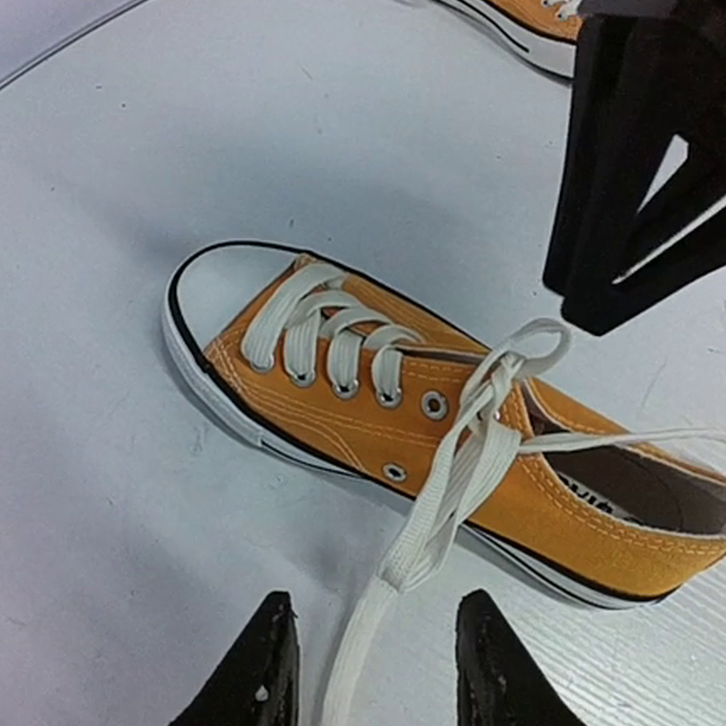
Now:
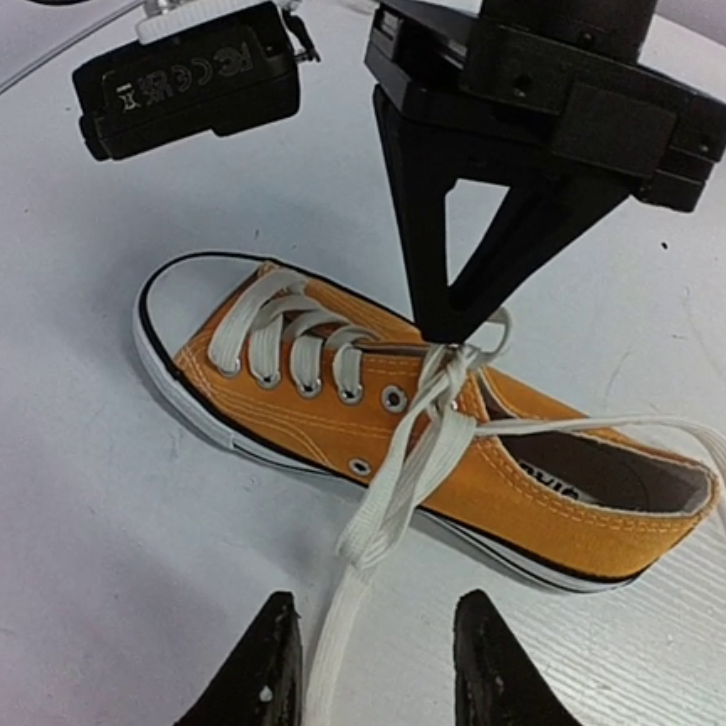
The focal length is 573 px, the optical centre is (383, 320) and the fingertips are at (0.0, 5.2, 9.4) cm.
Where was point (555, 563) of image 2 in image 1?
[587, 580]
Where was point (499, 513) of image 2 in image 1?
[537, 527]
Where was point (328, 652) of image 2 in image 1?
[348, 660]
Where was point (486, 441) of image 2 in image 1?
[529, 453]
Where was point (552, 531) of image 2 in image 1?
[588, 548]
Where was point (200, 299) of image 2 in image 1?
[234, 290]
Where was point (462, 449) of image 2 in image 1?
[507, 463]
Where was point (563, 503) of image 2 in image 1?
[603, 520]
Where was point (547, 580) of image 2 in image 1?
[576, 595]
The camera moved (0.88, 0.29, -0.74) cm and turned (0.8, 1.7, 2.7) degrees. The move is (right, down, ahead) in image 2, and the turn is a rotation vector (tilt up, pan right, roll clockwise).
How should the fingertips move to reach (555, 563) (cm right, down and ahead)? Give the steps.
Same point in image 1: (587, 580)
Lens distortion: too large to triangulate
Estimated depth ≈ 18.6 cm
Right of the camera ≈ 6.1 cm
Down from the camera ≈ 8.7 cm
From the fingertips = (right, down, depth) - fingertips = (6.1, 8.7, 18.6) - (0.0, 5.2, 9.4) = (6.1, 3.5, 9.2) cm
Is that point where the fingertips would close? no
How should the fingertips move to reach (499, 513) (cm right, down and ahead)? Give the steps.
Same point in image 1: (537, 527)
Lens distortion: too large to triangulate
Estimated depth ≈ 18.4 cm
Right of the camera ≈ 3.9 cm
Down from the camera ≈ 6.5 cm
From the fingertips = (right, down, depth) - fingertips = (3.9, 6.5, 18.4) - (0.0, 5.2, 9.4) = (3.9, 1.3, 9.0) cm
Is that point where the fingertips would close? no
